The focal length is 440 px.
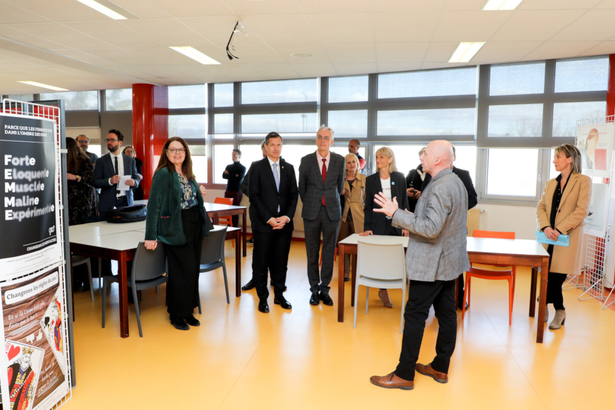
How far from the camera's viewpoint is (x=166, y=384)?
2.94m

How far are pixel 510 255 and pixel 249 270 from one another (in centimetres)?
353

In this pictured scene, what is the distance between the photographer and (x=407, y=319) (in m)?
2.87

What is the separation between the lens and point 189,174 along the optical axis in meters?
3.93

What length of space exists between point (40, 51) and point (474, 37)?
6072mm

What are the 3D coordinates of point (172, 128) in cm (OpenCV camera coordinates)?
(-292, -165, 957)

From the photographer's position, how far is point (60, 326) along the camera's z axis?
2605 millimetres

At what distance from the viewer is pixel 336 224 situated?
456 centimetres

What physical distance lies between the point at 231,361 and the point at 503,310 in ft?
9.60

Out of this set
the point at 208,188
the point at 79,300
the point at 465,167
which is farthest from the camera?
the point at 208,188

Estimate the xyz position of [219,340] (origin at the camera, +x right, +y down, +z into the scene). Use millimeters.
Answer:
(-741, 1134, 3681)

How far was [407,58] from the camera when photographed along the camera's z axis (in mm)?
6597

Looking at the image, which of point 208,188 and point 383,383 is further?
point 208,188

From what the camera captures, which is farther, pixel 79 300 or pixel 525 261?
pixel 79 300

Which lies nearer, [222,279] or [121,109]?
[222,279]

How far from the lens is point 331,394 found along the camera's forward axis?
2.85 metres

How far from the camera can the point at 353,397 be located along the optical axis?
281 centimetres

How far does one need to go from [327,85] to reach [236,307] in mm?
5110

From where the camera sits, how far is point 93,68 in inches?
298

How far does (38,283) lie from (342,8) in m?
3.74

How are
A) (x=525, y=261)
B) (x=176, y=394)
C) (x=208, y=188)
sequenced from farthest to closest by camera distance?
(x=208, y=188)
(x=525, y=261)
(x=176, y=394)

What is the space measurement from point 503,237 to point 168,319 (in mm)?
3517

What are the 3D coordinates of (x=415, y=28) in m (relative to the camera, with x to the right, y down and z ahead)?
(1.24, -2.03, 5.14)
